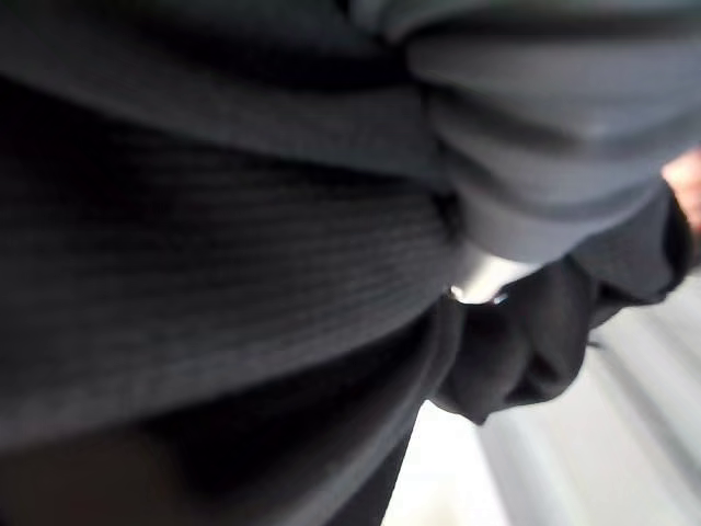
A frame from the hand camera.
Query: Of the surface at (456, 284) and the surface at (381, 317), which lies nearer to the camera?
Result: The surface at (381, 317)
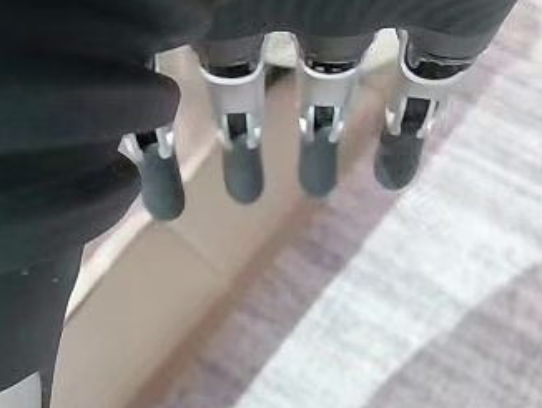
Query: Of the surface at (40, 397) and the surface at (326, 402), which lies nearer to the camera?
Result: The surface at (40, 397)
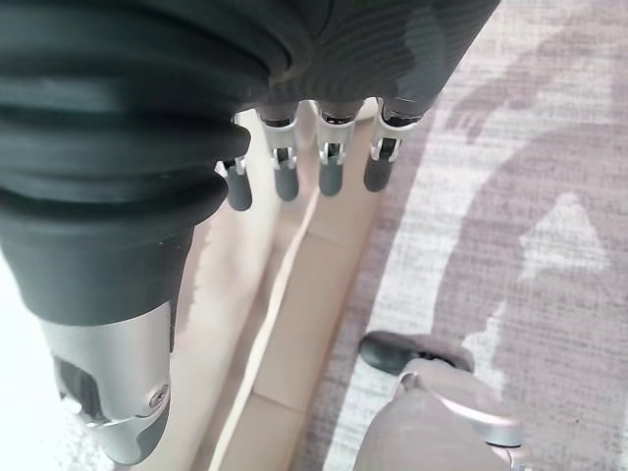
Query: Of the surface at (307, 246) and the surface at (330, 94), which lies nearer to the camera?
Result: The surface at (330, 94)
